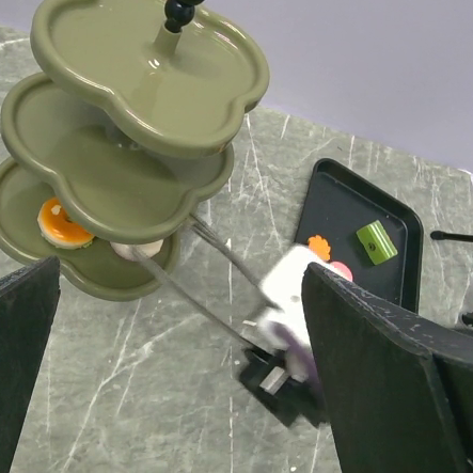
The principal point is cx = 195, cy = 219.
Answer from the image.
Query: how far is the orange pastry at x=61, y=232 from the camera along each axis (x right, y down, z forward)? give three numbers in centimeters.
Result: [-15.6, 1.5, 48.4]
